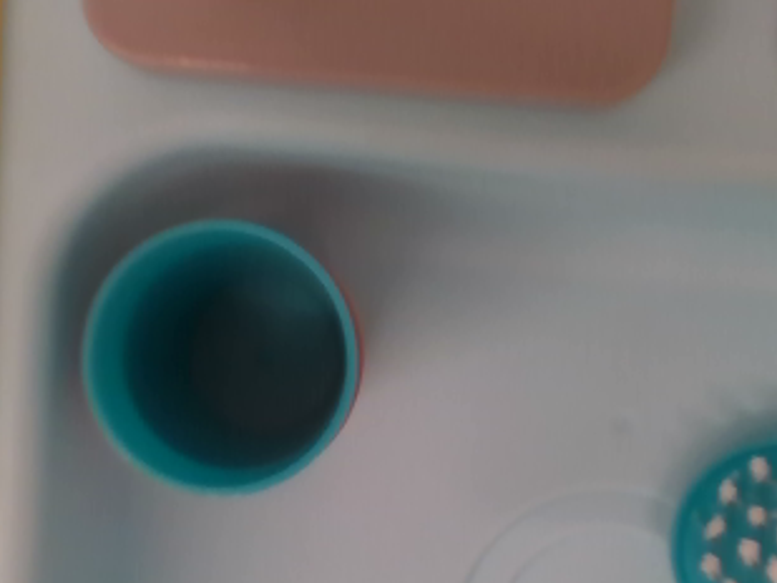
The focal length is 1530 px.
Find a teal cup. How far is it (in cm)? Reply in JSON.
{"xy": [220, 343], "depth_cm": 28.5}
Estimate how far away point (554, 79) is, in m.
0.222
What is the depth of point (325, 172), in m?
0.257
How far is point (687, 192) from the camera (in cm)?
24.4
